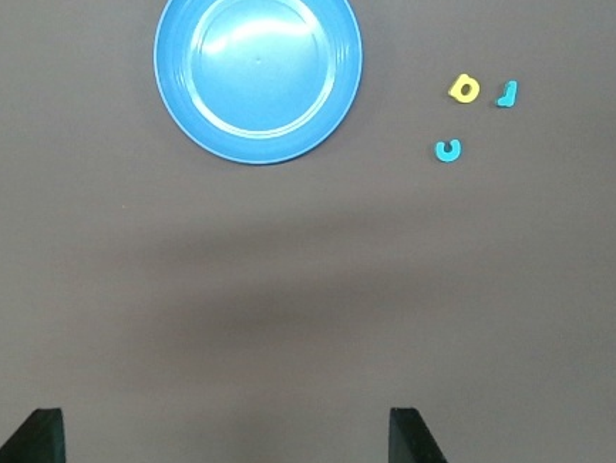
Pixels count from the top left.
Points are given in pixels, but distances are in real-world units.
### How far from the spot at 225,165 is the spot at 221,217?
54 mm

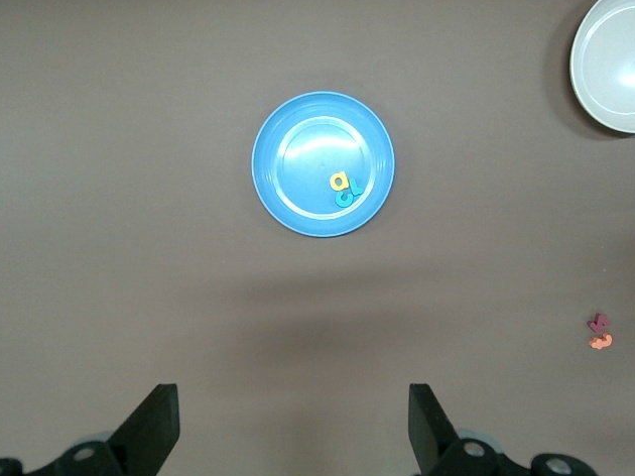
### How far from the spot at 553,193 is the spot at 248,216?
446 mm

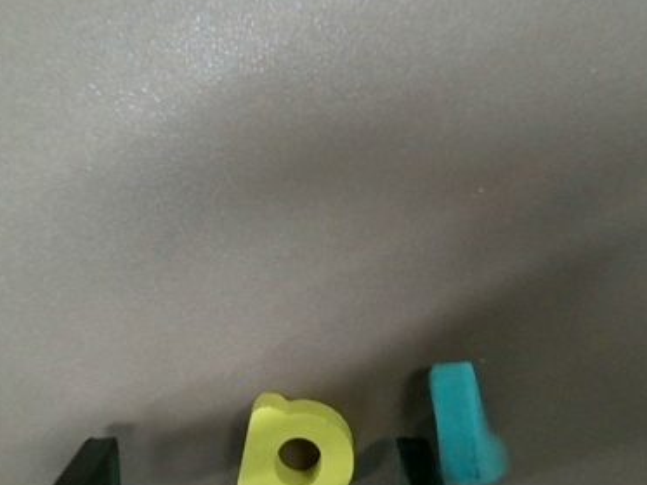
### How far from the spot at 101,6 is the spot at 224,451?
103 mm

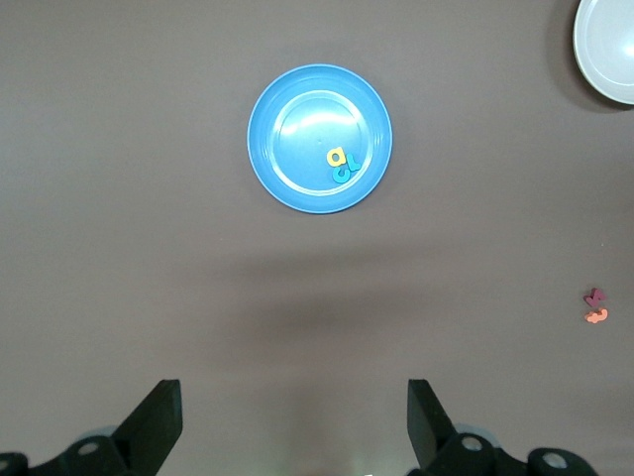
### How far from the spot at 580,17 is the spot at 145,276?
702 mm

